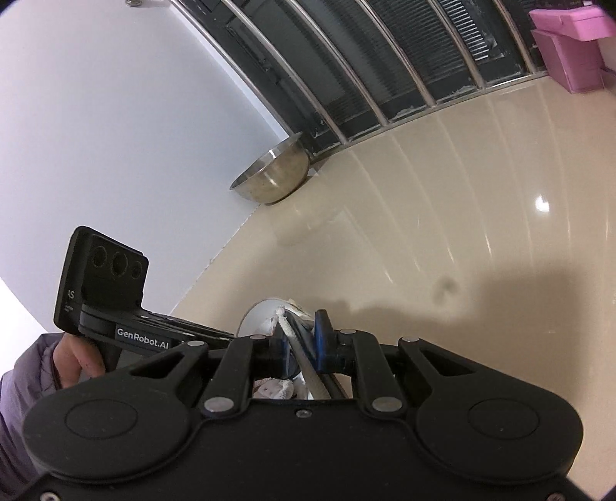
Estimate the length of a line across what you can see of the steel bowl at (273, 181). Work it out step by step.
True size ≈ 18.2 cm
Edges: (245, 198), (307, 151)
Apparent size = √((307 - 245)² + (198 - 151)²) = 78 px
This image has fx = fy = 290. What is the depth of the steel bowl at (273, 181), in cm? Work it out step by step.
Distance from the camera = focal length · true size / apparent size = 290 · 18.2 / 78 = 67.7 cm
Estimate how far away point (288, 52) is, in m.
0.572
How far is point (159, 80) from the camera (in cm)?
58.6
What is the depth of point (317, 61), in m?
0.564
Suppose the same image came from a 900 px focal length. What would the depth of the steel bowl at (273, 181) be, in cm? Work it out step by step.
Distance from the camera = focal length · true size / apparent size = 900 · 18.2 / 78 = 210.0 cm
